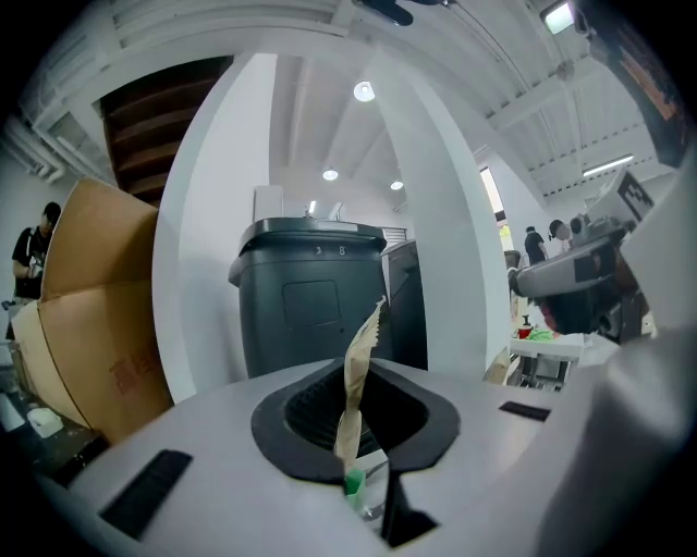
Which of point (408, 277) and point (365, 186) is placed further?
point (365, 186)

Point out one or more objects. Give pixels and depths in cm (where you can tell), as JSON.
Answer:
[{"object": "toothbrush packet", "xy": [355, 392]}, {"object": "cardboard box", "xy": [94, 316]}, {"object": "dark grey bin", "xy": [310, 299], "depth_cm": 45.9}]

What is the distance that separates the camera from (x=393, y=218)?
6.662 metres

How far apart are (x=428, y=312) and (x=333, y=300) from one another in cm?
35.9

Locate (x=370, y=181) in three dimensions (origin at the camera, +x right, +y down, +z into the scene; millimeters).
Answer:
(873, -3924, 6110)

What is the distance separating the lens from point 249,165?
106.4cm

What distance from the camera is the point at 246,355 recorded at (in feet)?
1.383

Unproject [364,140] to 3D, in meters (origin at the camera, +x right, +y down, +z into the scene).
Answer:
(0.475, -4.369, 4.351)

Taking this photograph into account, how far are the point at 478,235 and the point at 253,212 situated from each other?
1634 mm

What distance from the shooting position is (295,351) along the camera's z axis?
0.420m

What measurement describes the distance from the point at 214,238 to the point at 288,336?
502mm

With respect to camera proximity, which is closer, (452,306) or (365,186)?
(452,306)

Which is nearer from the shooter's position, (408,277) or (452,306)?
(452,306)

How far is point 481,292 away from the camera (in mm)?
376

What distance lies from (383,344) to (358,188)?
676.3 centimetres

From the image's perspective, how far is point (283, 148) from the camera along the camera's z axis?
4395 mm

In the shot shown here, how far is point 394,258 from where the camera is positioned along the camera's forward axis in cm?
95.0

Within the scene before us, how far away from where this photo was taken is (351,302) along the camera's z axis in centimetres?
52.0
